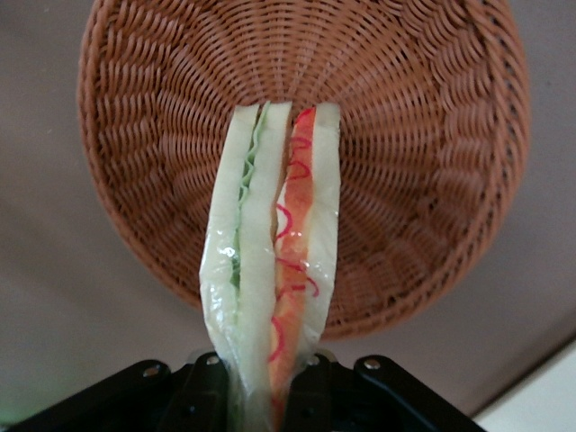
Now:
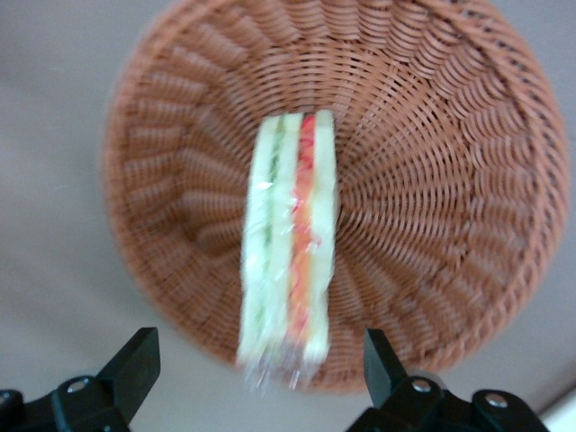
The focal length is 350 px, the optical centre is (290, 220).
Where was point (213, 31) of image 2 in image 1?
out of view
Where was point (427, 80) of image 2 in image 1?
[398, 18]
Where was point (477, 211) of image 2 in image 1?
[446, 158]
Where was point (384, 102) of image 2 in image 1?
[353, 39]
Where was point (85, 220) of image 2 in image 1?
[73, 165]
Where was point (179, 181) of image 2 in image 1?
[157, 123]
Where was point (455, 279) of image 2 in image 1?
[423, 229]
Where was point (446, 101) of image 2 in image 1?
[417, 40]
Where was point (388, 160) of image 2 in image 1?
[357, 103]
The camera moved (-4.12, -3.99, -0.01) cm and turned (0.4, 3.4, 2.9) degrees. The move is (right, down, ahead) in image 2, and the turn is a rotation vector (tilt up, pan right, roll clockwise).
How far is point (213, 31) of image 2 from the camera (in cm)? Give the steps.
Match in image 1: out of view, so can't triangulate
Estimated depth ≈ 20.9 cm
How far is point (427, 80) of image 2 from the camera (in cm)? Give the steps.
Match in image 1: (398, 18)
Lens distortion: small
With the camera's turn undone = (398, 18) rotated by (-0.4, -3.4, -2.9) degrees = (365, 20)
Parallax in x = 365 − 427 = -62 px
Pixels from centre = 365 − 290 = 75 px
Depth = (focal length × move right − pixels from centre × move ahead) ÷ parallax = (350 × (-4.12) − 75 × (-0.01)) ÷ (-62) = (-1442 − (-0.75)) ÷ (-62) = -1441.25 ÷ (-62) = 23.2 cm
